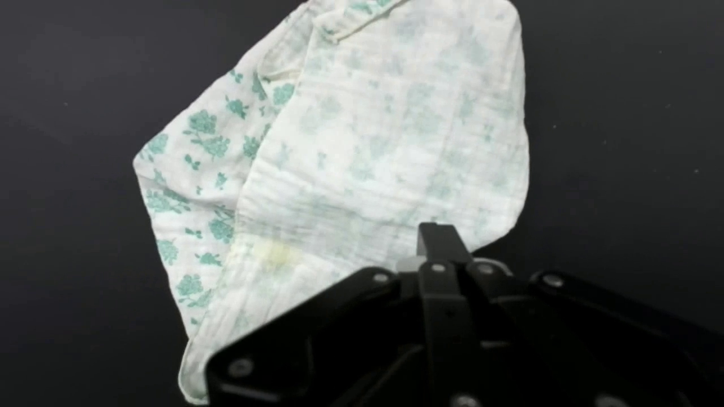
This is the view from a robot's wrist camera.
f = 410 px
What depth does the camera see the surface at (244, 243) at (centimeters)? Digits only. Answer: 24.5
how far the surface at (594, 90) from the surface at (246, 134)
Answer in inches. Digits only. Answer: 7.7
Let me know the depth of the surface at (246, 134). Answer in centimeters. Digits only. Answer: 23.6
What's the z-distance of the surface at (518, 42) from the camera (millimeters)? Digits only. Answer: 194
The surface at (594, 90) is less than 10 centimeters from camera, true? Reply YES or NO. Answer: NO
